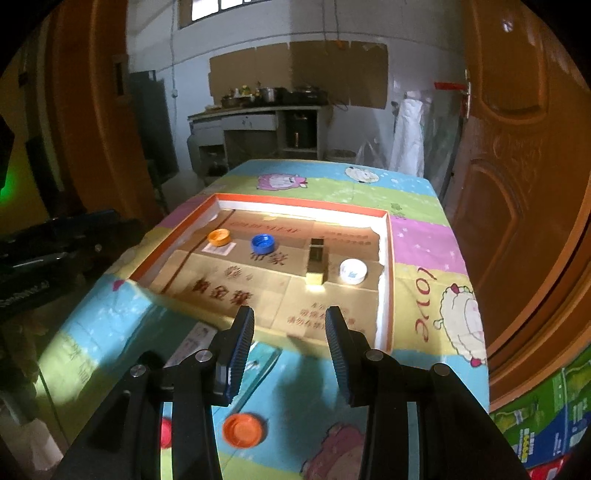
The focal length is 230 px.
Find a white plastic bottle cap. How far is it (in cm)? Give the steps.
Position in the image: (354, 270)
Endpoints: (339, 271), (367, 271)
Span in the image = 367 − 339 = 28 px
Real span ≈ 3.2 cm
Depth = focal length × real span ÷ span in the image = 230 × 3.2 ÷ 28 = 26.3 cm
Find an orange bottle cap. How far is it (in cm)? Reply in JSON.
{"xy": [243, 429], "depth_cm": 13.4}
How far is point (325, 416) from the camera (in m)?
0.147
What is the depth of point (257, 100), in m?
1.511
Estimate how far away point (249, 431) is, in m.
0.132
